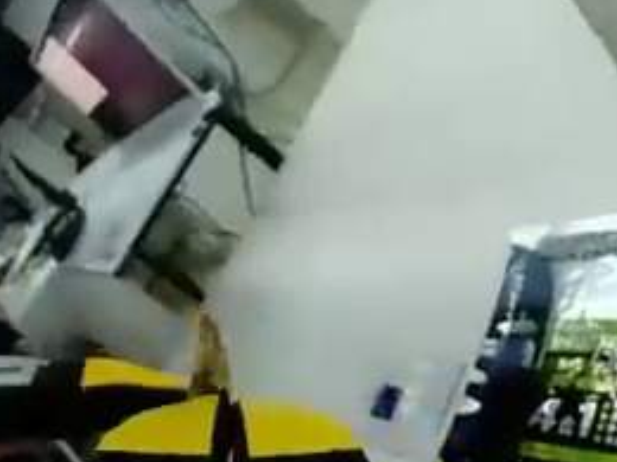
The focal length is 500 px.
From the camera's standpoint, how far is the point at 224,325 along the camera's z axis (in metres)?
0.516

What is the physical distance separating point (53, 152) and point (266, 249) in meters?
4.545

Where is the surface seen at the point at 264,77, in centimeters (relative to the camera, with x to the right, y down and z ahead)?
(-30.4, -111.5, 352.3)

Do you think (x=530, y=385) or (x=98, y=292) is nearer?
(x=530, y=385)

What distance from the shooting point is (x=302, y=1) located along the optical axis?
281.6 centimetres

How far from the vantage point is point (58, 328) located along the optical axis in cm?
168.2

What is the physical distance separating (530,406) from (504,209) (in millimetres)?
144

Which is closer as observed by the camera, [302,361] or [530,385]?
[530,385]

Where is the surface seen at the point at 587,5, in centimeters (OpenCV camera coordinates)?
(8.2, -6.0, 11.7)

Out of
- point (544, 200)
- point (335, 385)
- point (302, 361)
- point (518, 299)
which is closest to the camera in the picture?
point (518, 299)

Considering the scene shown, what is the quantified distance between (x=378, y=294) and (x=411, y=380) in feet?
0.290

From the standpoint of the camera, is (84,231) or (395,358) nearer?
(395,358)

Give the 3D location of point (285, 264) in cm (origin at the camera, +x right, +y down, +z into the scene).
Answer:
(-2.2, 3.3, 50.3)

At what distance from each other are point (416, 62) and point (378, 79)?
0.066m

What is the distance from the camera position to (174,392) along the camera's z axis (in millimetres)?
179

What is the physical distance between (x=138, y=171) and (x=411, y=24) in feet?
1.403

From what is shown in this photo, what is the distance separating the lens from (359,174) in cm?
50.6

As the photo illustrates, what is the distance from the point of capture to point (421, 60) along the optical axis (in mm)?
552

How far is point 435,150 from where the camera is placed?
1.406 feet

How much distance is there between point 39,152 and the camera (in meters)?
4.297

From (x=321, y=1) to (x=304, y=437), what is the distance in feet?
9.804

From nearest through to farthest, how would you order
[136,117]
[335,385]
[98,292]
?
[335,385], [136,117], [98,292]

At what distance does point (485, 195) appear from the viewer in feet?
1.139
